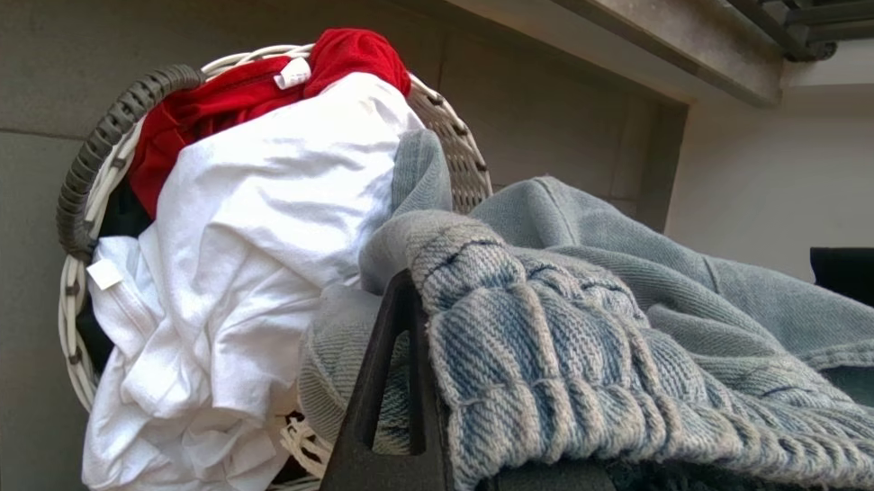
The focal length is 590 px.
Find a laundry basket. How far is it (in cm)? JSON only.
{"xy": [101, 153], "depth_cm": 29.0}
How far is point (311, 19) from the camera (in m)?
0.769
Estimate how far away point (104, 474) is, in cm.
36.3
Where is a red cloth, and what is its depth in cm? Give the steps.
Pixel: (241, 94)
Opposite edges: (129, 172), (390, 45)
Size in pixels = √((390 − 129)² + (172 − 45)²) = 290 px
Actual size ≈ 18.6 cm
Depth = focal length × actual size / size in pixels = 590 × 18.6 / 290 = 37.8 cm
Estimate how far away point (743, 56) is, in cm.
99.1
